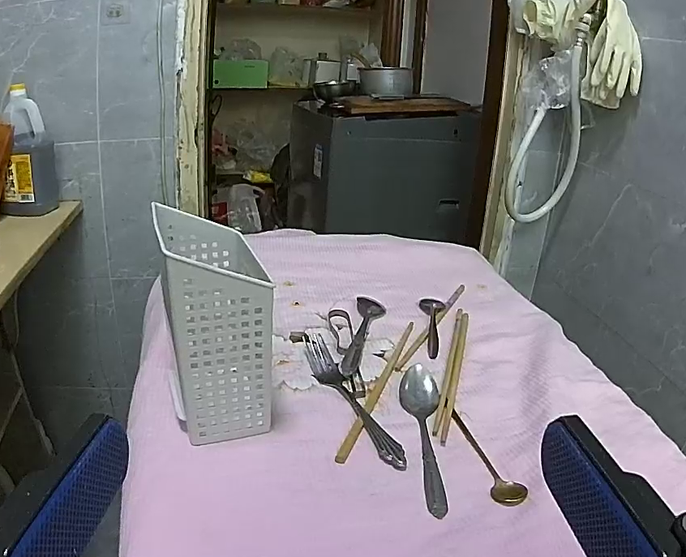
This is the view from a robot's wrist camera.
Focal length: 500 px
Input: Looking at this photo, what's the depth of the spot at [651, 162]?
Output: I'd say 79.3cm.
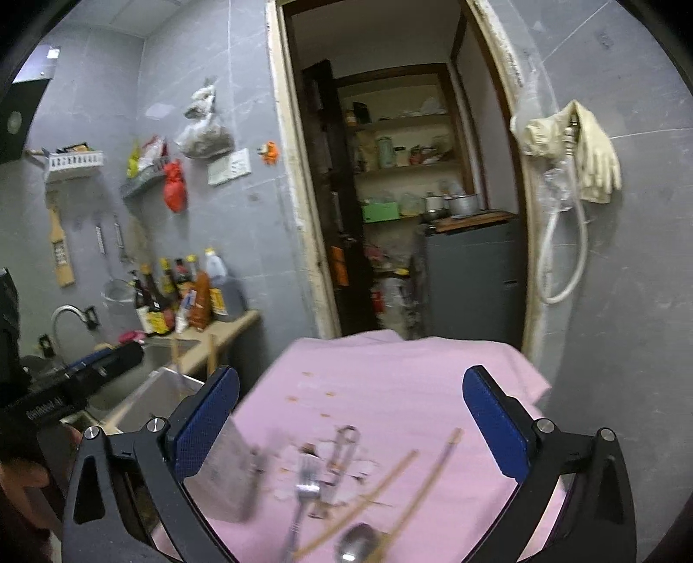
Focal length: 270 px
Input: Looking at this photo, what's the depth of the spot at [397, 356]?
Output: I'd say 48.3cm.
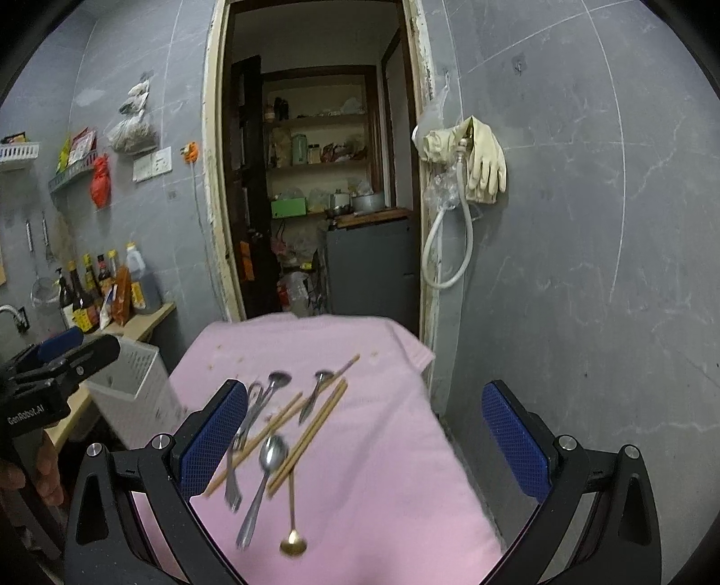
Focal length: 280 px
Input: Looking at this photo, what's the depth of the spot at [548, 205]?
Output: I'd say 47.9cm.
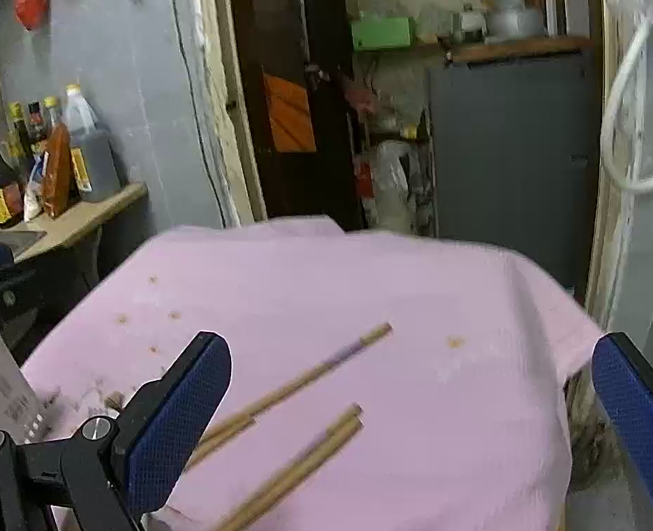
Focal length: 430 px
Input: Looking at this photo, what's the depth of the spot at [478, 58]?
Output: I'd say 89.4cm.
